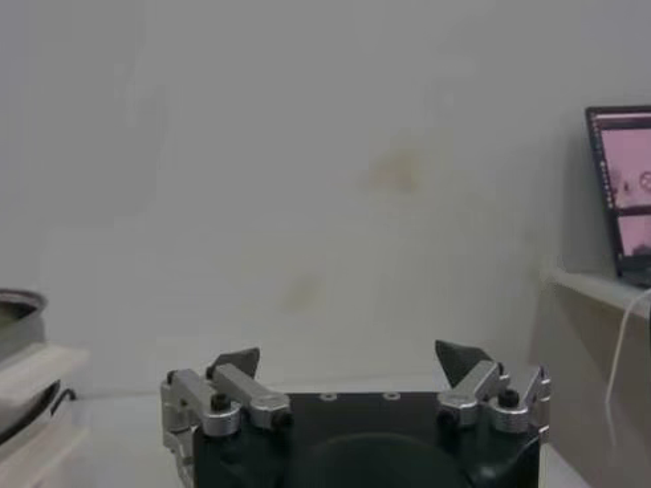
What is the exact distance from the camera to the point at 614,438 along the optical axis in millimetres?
738

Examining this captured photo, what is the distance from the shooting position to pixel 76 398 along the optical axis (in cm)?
64.9

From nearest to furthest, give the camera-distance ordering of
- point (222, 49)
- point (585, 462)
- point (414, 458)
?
point (414, 458), point (222, 49), point (585, 462)

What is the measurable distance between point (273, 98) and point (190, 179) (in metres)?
0.165

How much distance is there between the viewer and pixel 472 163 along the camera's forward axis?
0.662 meters

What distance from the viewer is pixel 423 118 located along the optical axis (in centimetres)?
64.6

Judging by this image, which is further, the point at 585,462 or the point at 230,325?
the point at 585,462

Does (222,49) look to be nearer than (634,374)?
Yes

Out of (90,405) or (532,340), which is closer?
(90,405)

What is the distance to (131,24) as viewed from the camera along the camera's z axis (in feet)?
1.946

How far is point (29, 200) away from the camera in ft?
2.021

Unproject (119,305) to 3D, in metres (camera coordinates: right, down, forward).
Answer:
(-0.301, 0.091, 0.640)

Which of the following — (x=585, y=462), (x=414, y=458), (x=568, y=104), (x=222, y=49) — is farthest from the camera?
(x=585, y=462)

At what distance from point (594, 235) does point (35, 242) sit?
85.4 centimetres

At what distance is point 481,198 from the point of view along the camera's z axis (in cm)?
67.0

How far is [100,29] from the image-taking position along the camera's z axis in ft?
1.938

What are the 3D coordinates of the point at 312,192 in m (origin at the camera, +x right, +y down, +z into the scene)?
(-0.019, -0.074, 0.644)

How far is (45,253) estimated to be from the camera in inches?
24.82

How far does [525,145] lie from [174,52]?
0.530 meters

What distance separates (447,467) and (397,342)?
1.883ft

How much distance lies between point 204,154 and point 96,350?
0.332 meters

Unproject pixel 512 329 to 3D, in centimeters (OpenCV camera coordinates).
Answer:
(30.3, 13.9, 70.1)

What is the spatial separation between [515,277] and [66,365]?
2.029 feet
